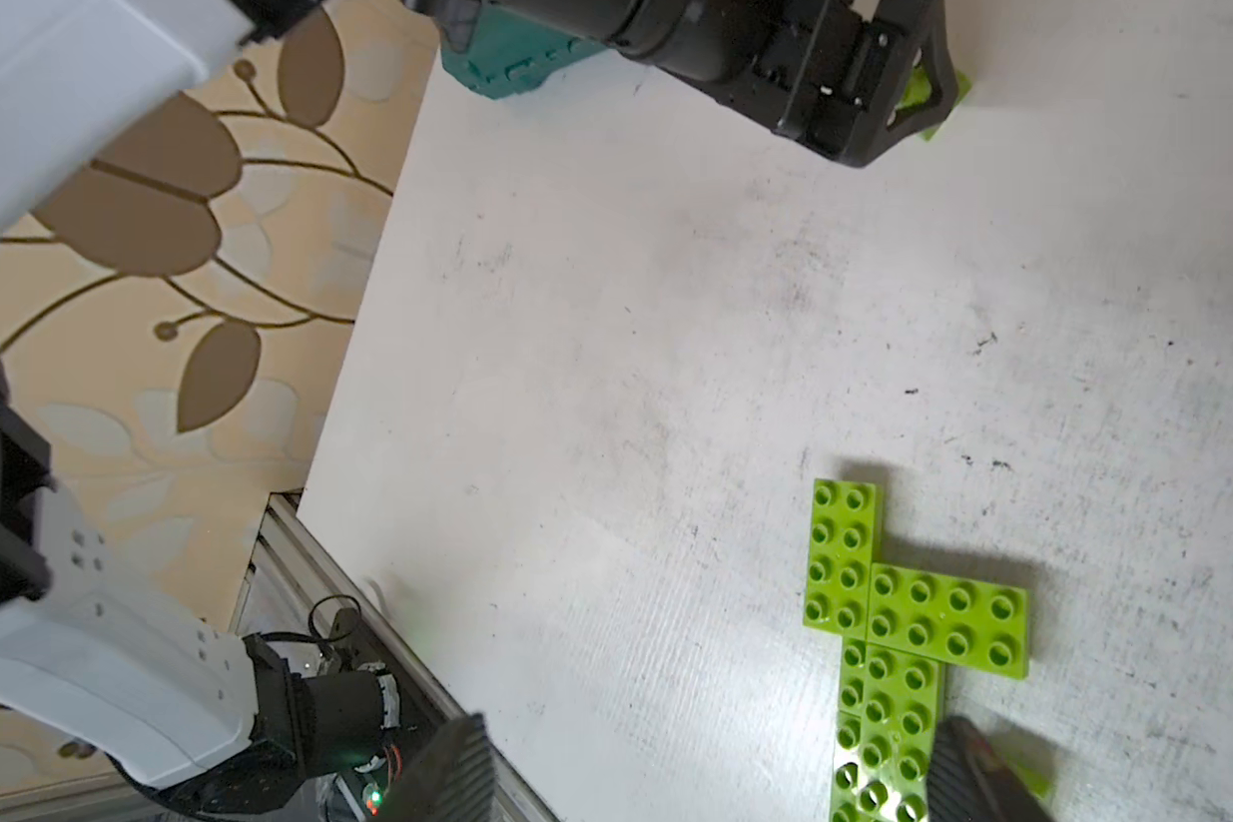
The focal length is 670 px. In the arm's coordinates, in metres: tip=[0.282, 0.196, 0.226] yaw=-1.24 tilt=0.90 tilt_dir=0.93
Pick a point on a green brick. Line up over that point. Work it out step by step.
Green brick: pixel (945, 619)
Where the gripper would land: (1025, 636)
Error right in the image ≈ -0.029 m
Error up in the image ≈ 0.005 m
Image right, in the arm's axes = (cos(yaw), sin(yaw)) = (cos(-1.24), sin(-1.24)) = (0.325, -0.946)
Image up, in the arm's axes = (-sin(yaw), cos(yaw)) = (0.946, 0.325)
Move = error right · image right + error up · image up = -0.029 · (0.325, -0.946) + 0.005 · (0.946, 0.325) = (-0.005, 0.029) m
Target = tip + move = (0.282, 0.196) + (-0.005, 0.029) = (0.277, 0.225) m
Distance to move = √((-0.005)² + 0.029²) = 0.029 m
Lined up already (within 0.02 m)? 0.029 ≥ 0.02, so no
